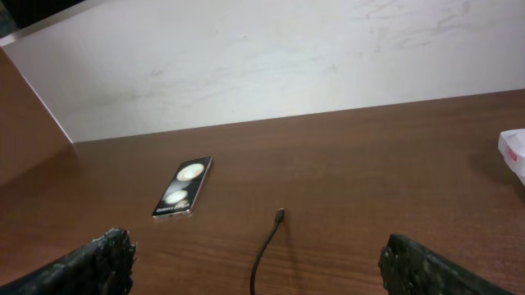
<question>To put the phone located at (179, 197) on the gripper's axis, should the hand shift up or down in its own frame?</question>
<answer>Go down.</answer>
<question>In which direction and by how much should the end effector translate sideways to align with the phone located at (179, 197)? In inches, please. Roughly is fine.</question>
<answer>Estimate: 6 inches left.</answer>
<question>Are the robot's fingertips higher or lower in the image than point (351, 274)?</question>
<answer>The robot's fingertips are higher in the image.</answer>
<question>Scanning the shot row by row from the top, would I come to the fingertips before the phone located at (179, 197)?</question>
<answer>No.</answer>
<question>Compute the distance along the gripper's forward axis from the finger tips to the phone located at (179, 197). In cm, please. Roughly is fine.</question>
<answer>31 centimeters from the fingertips.</answer>
